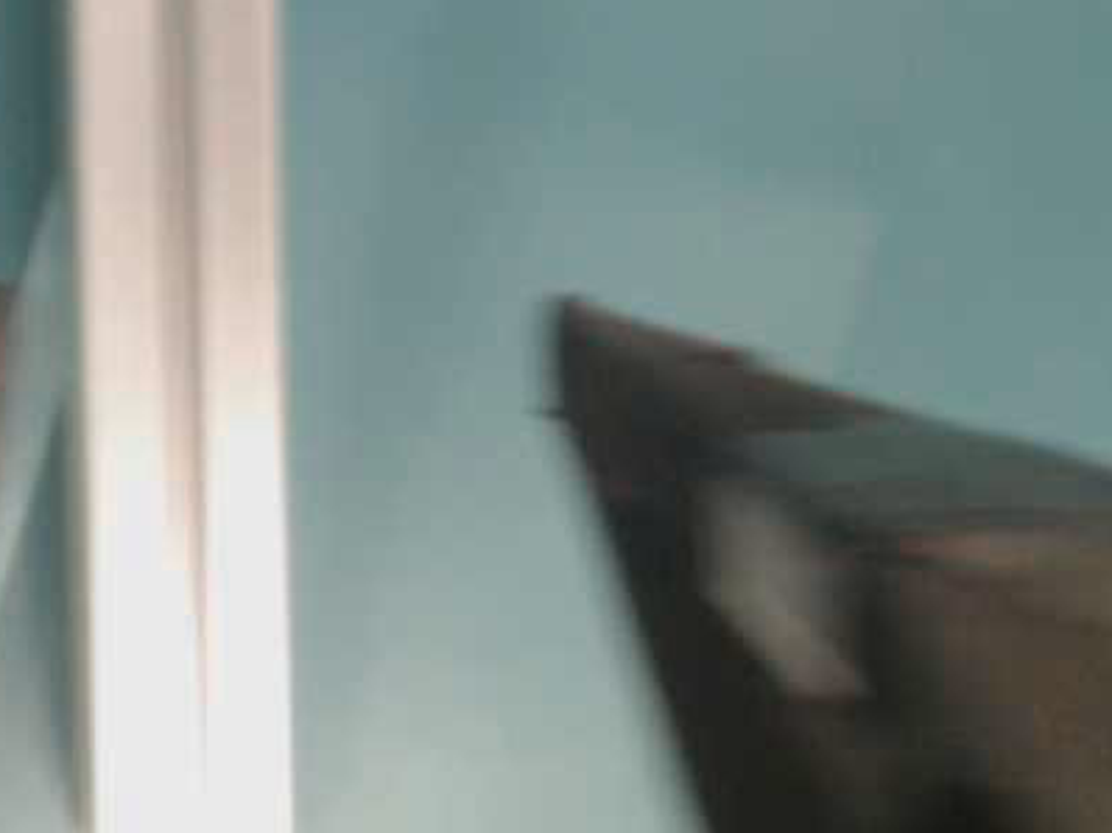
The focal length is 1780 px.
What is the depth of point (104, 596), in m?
0.32
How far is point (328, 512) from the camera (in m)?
0.33
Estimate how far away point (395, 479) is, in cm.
33.4
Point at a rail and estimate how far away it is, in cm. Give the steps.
Pixel: (180, 286)
Edge pixels: (76, 221), (280, 220)
Apparent size = √((280 − 76)² + (221 − 220)²) = 204 px
True size ≈ 3.6 cm
Distance = focal length × true size ÷ apparent size = 1780 × 3.6 ÷ 204 = 31.4 cm
